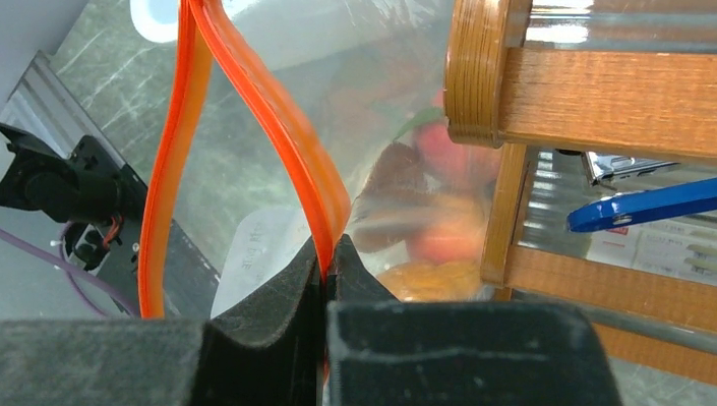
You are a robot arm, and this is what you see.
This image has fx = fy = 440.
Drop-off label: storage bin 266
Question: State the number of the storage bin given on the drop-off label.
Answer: Bin 266

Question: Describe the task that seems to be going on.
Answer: The gripper seems to be opening or handling a clear bag with colourful items in it.

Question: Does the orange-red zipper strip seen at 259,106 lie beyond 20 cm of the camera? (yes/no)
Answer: No

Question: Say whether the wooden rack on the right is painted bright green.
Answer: No, the rack is a brown wood colour.

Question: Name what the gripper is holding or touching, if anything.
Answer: The orange-red edge of a clear bag

